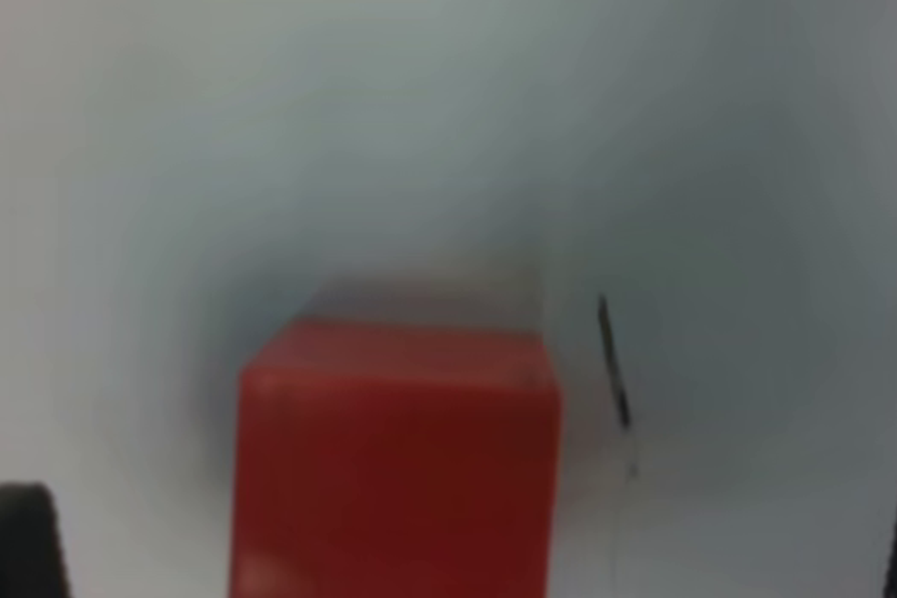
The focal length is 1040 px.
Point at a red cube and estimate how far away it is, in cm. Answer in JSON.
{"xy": [393, 491], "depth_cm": 12.5}
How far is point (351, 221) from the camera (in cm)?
16.5
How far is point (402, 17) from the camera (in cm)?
16.3
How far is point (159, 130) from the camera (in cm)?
16.5
